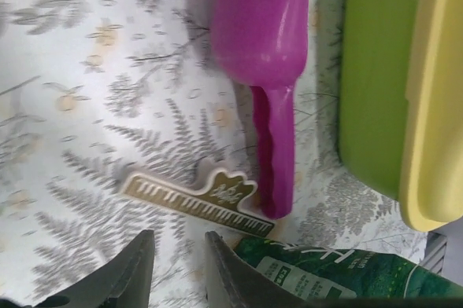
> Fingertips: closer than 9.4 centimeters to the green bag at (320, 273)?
no
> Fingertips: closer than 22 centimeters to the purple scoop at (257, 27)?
yes
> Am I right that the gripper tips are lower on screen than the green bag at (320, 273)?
no
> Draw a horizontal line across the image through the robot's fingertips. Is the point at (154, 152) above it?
yes
